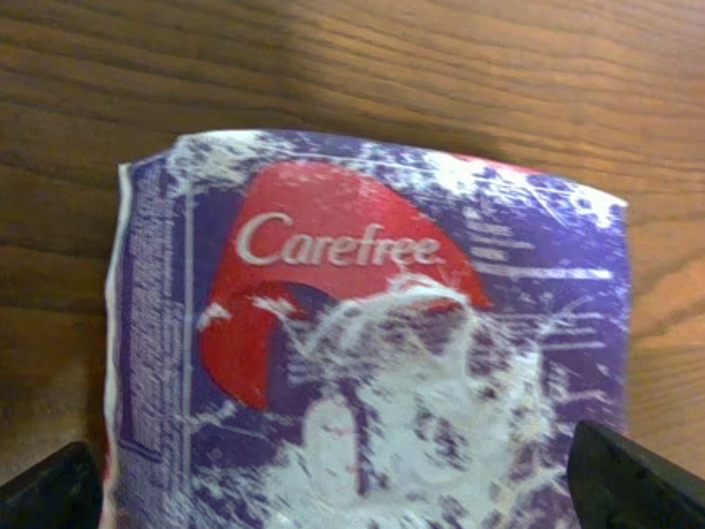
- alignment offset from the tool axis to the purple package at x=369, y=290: right by 0.9 cm; up by 3.2 cm
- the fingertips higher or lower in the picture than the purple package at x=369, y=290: lower
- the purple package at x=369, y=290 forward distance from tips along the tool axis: 1.3 cm
